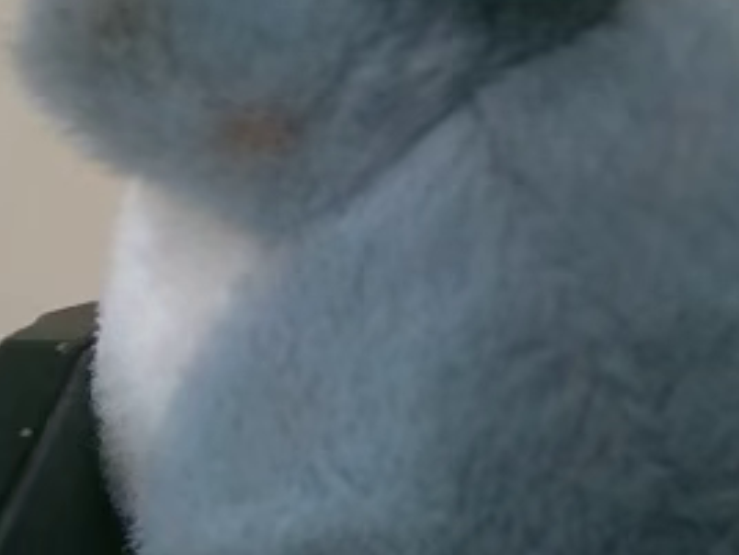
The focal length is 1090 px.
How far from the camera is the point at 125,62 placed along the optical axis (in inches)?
2.48

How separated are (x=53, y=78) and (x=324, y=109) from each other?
0.052 feet

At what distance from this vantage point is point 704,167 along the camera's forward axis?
0.222 feet

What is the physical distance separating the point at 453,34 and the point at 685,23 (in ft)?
0.054

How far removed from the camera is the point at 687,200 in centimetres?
6.7

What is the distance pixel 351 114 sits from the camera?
0.065 meters

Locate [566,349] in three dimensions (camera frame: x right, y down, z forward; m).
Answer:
(0.012, 0.004, 0.066)

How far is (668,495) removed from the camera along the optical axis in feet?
0.223

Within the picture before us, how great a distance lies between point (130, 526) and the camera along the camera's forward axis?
81mm

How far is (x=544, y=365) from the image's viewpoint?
0.215 ft

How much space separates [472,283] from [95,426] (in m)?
0.032

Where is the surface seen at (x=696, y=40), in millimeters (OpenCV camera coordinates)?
(21, -16, 69)

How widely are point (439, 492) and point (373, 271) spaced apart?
0.014 metres

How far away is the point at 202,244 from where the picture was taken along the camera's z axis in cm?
7.2

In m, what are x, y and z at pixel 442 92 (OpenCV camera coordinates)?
(0.004, -0.011, 0.066)

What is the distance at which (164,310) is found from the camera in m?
0.074

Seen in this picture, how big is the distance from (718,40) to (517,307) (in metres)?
0.023
